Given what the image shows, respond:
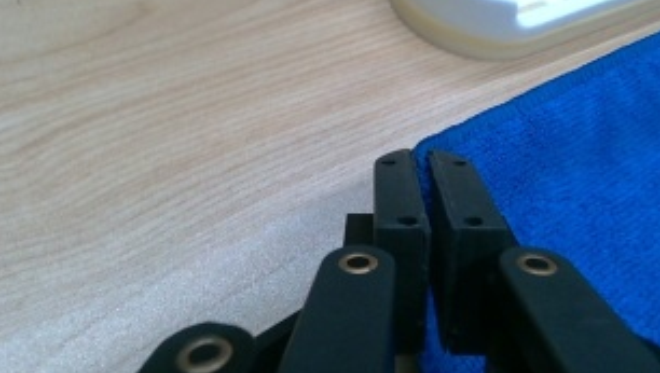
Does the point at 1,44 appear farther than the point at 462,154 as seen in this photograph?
Yes

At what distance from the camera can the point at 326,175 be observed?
13.1 centimetres

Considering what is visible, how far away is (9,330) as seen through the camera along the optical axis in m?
0.104

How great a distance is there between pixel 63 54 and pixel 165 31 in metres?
0.030

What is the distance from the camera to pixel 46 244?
0.114m

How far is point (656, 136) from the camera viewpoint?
142 mm

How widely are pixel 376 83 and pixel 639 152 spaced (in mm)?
85

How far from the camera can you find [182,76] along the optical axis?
0.476ft

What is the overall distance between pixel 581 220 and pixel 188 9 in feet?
0.458

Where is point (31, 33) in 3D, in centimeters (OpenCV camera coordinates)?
(-9.0, -4.7, 14.8)

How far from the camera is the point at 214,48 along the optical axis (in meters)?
0.153

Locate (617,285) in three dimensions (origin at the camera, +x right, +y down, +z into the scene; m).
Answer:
(0.063, 0.022, 0.098)

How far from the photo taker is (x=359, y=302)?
0.063 m

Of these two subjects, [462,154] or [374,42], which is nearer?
[462,154]

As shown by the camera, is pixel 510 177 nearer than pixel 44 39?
Yes

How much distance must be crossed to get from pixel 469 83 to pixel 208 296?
0.107 metres

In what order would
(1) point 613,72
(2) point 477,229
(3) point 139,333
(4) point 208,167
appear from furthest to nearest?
(1) point 613,72 → (4) point 208,167 → (3) point 139,333 → (2) point 477,229

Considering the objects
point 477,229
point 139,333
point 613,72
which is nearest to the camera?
point 477,229

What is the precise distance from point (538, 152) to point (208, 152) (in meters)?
0.092

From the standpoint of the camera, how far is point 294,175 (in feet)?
0.426

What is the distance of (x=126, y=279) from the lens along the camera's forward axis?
0.364 feet

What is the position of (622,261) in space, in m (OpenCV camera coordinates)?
(0.067, 0.017, 0.102)

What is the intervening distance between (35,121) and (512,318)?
0.423 feet
